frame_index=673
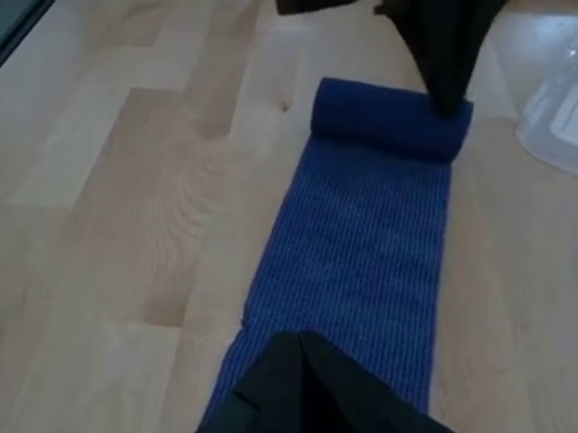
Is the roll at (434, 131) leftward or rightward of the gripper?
I'd say right.
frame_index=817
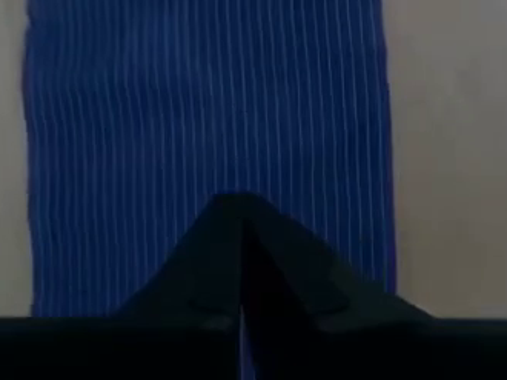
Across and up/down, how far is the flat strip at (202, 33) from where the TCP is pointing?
0.008m to the left and 0.032m up in the gripper frame.
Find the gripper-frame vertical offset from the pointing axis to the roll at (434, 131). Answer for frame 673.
Estimate: 0.031m up.
